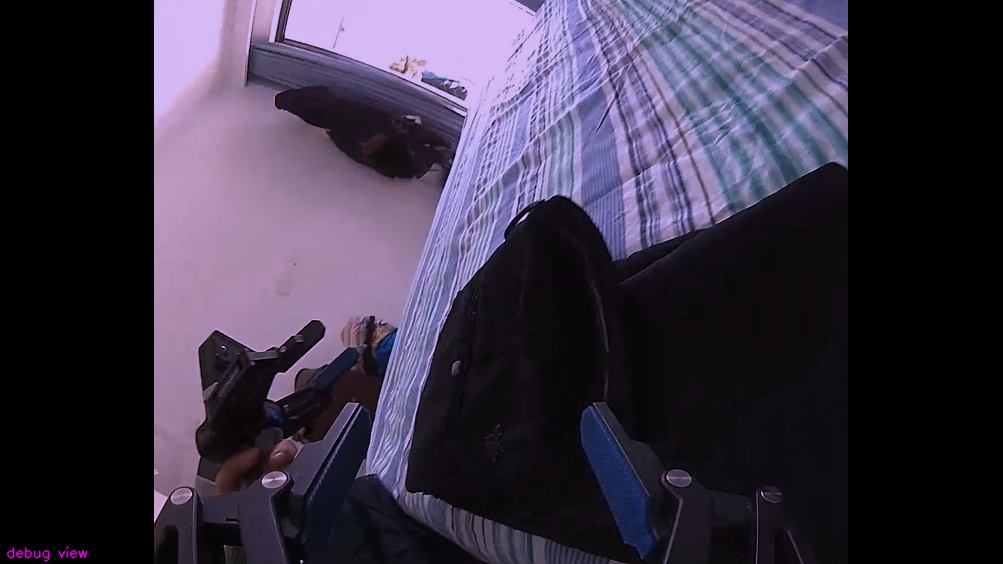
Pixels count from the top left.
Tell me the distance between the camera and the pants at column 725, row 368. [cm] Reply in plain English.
Approximately 13.7 centimeters.
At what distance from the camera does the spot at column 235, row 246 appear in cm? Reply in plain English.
179.5 centimeters.
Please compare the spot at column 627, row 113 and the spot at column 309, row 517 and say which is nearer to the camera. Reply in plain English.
The spot at column 309, row 517, I think.
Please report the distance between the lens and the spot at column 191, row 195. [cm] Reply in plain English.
About 170.5 centimeters from the camera.
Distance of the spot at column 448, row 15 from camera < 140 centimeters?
No
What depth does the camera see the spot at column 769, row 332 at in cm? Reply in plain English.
It's 12.3 centimeters away.
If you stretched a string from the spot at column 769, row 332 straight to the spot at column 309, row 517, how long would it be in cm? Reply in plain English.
Around 18.0 centimeters.
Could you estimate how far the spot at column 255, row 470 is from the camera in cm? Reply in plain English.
Roughly 22.2 centimeters.
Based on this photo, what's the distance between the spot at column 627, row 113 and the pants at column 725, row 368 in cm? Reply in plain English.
About 31.0 centimeters, straight-line.
